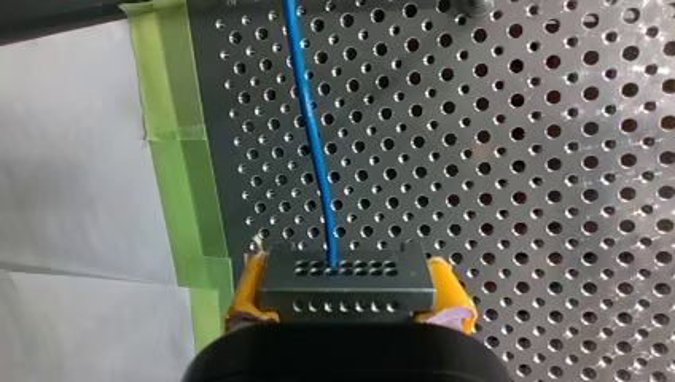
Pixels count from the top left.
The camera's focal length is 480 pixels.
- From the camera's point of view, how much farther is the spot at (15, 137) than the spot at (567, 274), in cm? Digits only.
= 10.1
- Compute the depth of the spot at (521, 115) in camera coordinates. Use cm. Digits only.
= 29.1
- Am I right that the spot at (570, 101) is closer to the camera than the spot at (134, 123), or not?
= Yes
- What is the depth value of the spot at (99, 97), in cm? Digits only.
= 37.4
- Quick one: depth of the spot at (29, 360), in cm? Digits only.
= 48.5
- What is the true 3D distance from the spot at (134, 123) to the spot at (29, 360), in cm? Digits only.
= 29.3
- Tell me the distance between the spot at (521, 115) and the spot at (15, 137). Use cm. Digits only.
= 40.3
